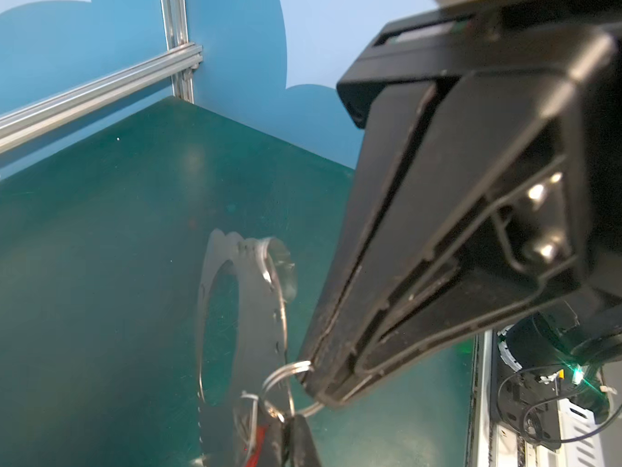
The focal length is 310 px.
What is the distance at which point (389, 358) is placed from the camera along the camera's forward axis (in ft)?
0.281

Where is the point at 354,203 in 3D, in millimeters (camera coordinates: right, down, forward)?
(11, -7, 83)

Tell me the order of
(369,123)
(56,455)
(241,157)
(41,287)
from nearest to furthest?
(369,123), (56,455), (41,287), (241,157)

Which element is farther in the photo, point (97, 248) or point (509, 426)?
point (97, 248)

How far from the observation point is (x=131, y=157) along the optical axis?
1.718 ft

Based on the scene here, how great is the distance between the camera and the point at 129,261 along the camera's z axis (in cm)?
38.4

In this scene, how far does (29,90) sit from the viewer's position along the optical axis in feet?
1.427

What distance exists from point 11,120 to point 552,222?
58.7 cm

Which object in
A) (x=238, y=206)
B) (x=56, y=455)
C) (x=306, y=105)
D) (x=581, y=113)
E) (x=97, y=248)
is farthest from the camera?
(x=306, y=105)

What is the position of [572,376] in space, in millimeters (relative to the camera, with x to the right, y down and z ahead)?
(280, 144, 350)

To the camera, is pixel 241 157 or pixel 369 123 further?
pixel 241 157

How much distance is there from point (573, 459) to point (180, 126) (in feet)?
2.455

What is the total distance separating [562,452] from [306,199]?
1.455 feet

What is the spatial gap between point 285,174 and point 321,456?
16.69 inches

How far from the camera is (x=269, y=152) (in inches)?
24.35

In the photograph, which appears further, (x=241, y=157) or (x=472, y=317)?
(x=241, y=157)

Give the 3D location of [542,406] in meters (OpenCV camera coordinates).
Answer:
(0.264, 0.185, 0.365)

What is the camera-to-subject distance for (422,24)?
9.5 cm

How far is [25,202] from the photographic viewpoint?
1.346 feet

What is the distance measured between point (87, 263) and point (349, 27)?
534mm

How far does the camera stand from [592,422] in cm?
38.1

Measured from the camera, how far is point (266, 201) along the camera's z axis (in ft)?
1.699

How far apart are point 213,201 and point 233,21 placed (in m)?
0.354
